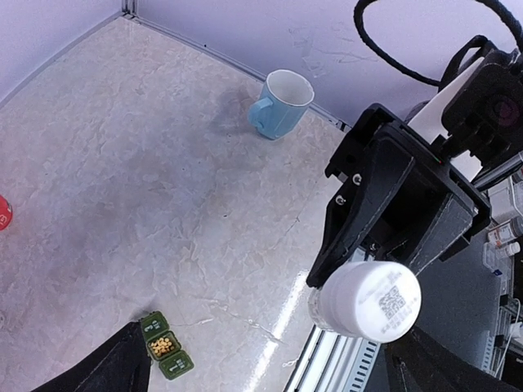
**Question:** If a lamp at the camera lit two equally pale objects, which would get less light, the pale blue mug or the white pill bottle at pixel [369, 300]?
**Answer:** The pale blue mug

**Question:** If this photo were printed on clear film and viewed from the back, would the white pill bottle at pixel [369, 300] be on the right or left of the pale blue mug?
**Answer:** Left

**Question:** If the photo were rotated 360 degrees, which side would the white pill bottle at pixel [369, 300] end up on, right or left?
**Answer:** Right

